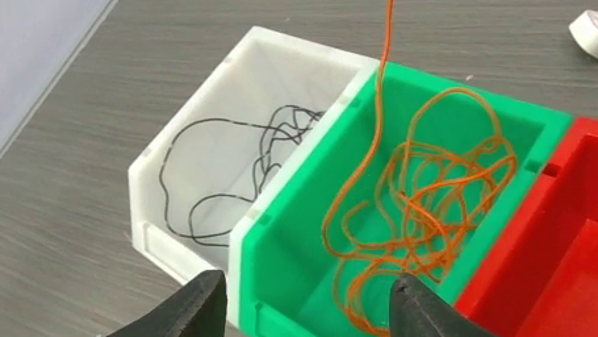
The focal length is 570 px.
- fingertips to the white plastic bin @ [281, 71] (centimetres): 30.3
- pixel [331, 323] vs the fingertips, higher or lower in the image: lower
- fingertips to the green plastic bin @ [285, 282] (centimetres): 19.7
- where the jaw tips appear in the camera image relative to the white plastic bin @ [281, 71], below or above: below
